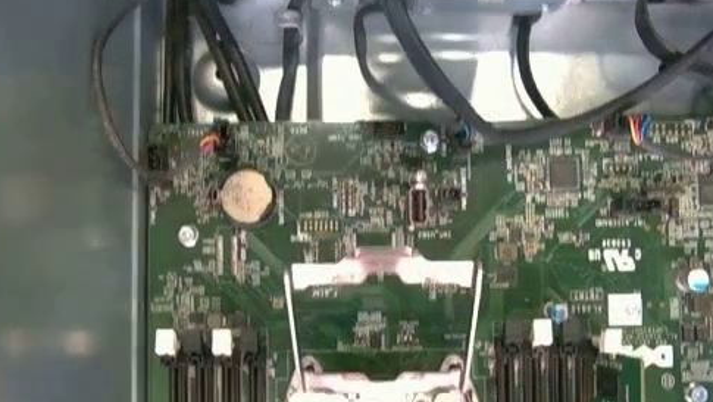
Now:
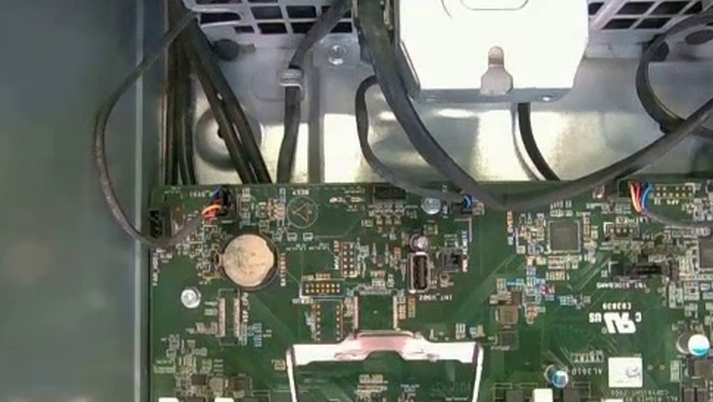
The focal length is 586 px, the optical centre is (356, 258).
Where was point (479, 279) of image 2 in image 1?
[478, 216]
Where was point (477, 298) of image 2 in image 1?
[475, 235]
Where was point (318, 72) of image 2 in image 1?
[316, 15]
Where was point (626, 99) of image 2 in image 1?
[626, 40]
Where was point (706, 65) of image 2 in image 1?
[705, 7]
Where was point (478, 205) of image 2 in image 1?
[477, 141]
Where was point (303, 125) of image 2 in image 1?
[301, 67]
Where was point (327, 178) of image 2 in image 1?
[325, 119]
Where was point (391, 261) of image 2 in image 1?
[390, 198]
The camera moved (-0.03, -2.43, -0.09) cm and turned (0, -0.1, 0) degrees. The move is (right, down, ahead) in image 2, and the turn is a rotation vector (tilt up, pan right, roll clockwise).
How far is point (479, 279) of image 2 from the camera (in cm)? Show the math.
Match in image 1: (478, 216)
Lens distortion: small
With the camera's turn undone = (478, 216) rotated by (0, 0.1, 0) degrees = (479, 216)
Disparity in y = 216 - 279 = -63 px
Pixels from centre = 216 - 258 = -42 px
Depth = (focal length * move down - pixels from centre * move ahead) / disparity = (586 * (-2.43) - (-42) * (-0.09)) / (-63) = (-1423.98 - 3.78) / (-63) = -1427.76 / (-63) = 22.7 cm
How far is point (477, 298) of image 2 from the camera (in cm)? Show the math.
Match in image 1: (475, 235)
Lens distortion: small
With the camera's turn undone = (475, 235) rotated by (0, 0.1, 0) degrees = (476, 235)
Disparity in y = 235 - 298 = -63 px
Pixels from centre = 235 - 258 = -23 px
Depth = (focal length * move down - pixels from centre * move ahead) / disparity = (586 * (-2.43) - (-23) * (-0.09)) / (-63) = (-1423.98 - 2.07) / (-63) = -1426.05 / (-63) = 22.6 cm
